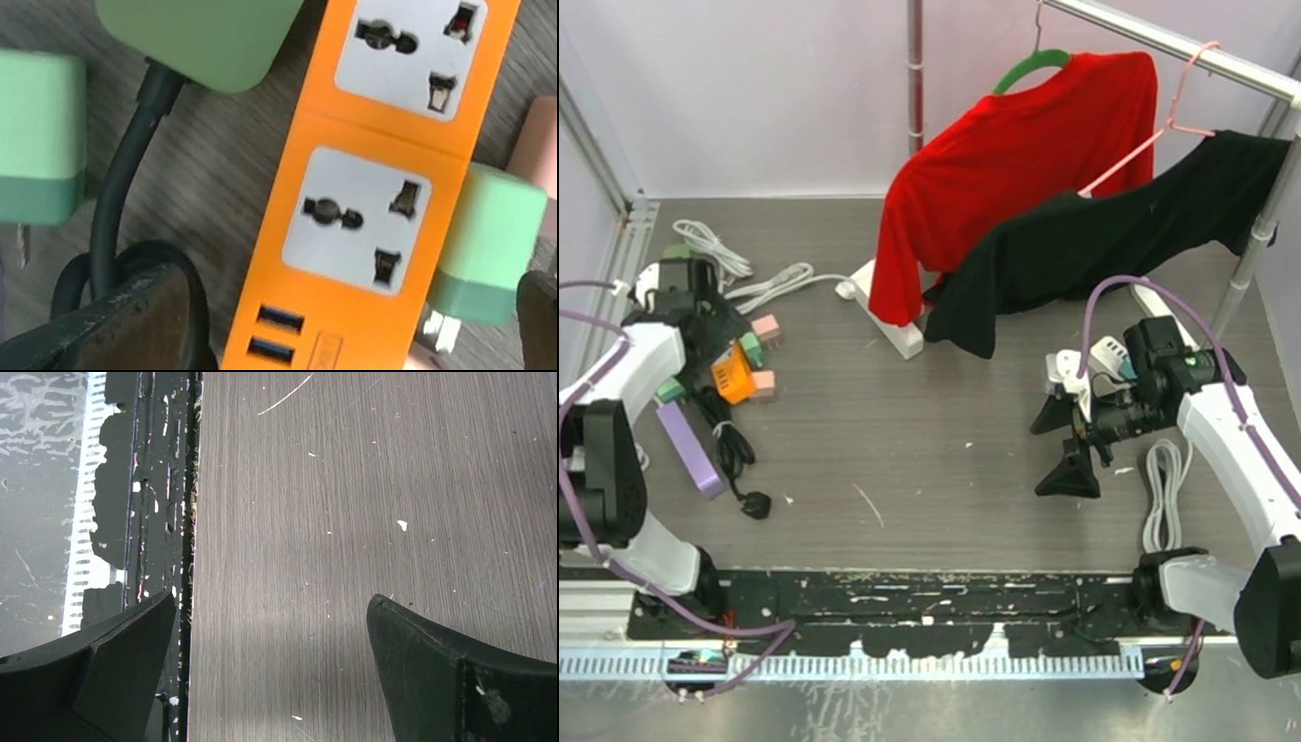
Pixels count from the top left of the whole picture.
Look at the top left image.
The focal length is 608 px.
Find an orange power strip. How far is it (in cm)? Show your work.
Pixel: (383, 137)
Endpoints: (274, 182), (446, 235)
Apparent size = √((446 - 274)² + (235 - 182)²) = 180 px
Actual size ≈ 4.7 cm
Distance = focal length · actual size / apparent size = 608 · 4.7 / 180 = 15.9 cm
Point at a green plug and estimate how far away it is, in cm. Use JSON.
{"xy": [487, 239], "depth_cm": 17.6}
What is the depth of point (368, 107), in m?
0.154
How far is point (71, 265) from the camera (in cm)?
18.7
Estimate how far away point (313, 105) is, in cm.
15.4
